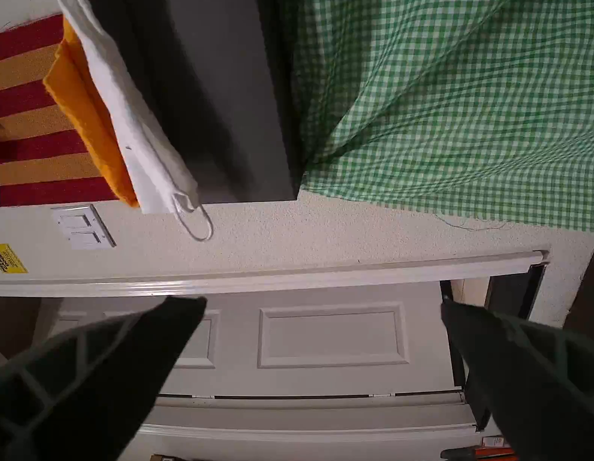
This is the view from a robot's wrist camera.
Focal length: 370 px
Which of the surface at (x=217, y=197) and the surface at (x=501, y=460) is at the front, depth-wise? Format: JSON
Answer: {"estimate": "surface at (x=217, y=197)"}
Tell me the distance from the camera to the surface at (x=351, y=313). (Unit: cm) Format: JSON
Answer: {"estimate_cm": 152.3}
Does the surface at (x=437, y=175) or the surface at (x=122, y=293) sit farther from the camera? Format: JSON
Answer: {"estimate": "surface at (x=122, y=293)"}
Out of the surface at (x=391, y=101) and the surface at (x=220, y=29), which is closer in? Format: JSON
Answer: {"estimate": "surface at (x=220, y=29)"}
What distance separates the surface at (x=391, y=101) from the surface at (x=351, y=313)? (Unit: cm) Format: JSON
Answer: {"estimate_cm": 137.8}
